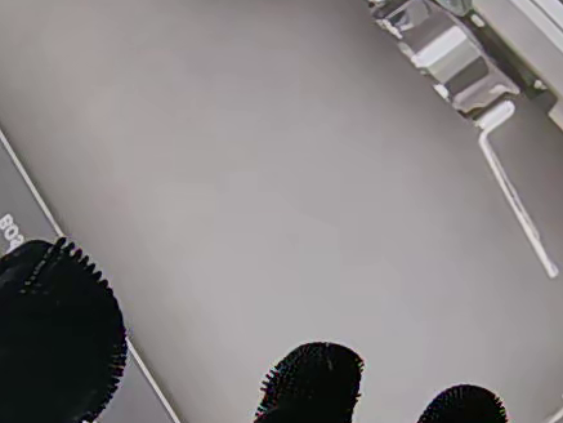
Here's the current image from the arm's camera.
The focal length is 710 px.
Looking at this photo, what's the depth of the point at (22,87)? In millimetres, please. 619 mm
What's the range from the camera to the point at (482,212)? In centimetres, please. 46.3 cm
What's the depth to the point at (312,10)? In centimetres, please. 55.5 cm
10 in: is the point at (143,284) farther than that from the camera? Yes
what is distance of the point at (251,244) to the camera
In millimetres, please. 509 mm
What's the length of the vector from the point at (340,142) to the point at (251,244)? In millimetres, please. 97 mm
